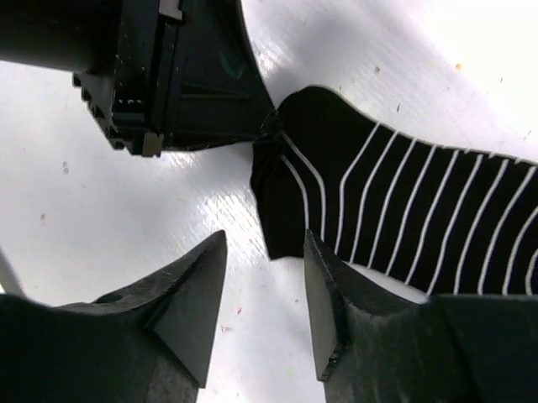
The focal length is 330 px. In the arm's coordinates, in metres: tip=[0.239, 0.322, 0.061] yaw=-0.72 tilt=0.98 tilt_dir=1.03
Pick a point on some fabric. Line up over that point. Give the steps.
Fabric: at (441, 218)
Where the gripper would land: (287, 237)
Offset right in the image ~ 0.084 m
Offset up in the image ~ 0.011 m
Image right, in the arm's axes = (cos(yaw), sin(yaw)) = (cos(-0.72), sin(-0.72)) = (0.752, -0.659)
Image up, in the arm's axes = (-sin(yaw), cos(yaw)) = (0.659, 0.752)
Move = offset right * image right + offset up * image up = 0.084 * (0.752, -0.659) + 0.011 * (0.659, 0.752) = (0.070, -0.047) m
New position = tip + move = (0.239, 0.322) + (0.070, -0.047) = (0.309, 0.275) m
Distance to move = sqrt(0.070**2 + (-0.047)**2) = 0.084 m
Lined up already (within 0.02 m)? 0.084 >= 0.02, so no
